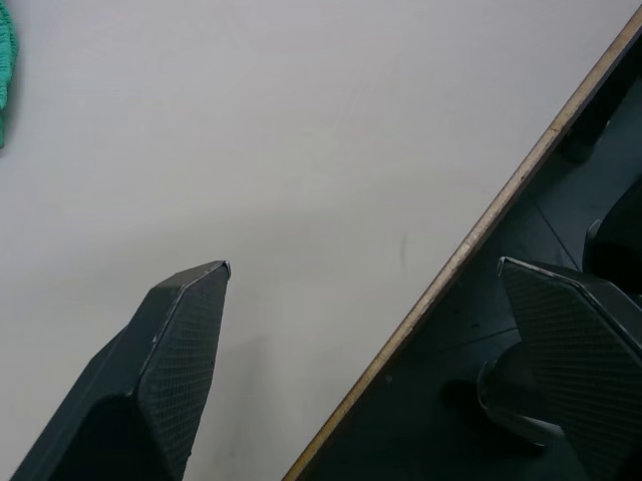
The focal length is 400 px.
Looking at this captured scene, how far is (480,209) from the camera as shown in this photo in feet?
0.445

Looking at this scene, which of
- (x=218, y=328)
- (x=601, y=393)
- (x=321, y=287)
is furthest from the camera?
(x=321, y=287)

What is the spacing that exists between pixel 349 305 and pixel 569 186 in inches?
36.27

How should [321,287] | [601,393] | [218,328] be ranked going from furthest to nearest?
[321,287] > [218,328] > [601,393]

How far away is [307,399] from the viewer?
117 millimetres

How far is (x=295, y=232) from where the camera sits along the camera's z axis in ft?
0.462

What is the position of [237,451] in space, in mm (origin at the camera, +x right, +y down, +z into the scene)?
(-24, 61, 113)

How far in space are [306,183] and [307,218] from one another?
15 millimetres

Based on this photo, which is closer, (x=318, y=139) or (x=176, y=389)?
(x=176, y=389)

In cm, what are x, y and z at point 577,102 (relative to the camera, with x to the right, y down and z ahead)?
(9.8, -5.2, 14.9)

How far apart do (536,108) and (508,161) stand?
1.12 inches

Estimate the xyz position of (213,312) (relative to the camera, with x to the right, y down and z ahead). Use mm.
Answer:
(-24, 16, 89)

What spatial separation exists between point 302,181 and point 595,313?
0.106 meters

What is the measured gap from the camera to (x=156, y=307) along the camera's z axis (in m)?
0.068

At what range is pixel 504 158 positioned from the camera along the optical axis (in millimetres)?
143

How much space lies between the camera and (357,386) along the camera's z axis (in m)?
0.117

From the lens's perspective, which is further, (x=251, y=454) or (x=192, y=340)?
(x=251, y=454)

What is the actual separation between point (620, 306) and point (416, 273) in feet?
0.220

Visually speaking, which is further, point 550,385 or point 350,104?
point 350,104

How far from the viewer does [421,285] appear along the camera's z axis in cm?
12.7

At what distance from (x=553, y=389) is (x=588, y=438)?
12 mm

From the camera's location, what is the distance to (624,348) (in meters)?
0.061

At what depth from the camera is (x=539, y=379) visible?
0.275 feet
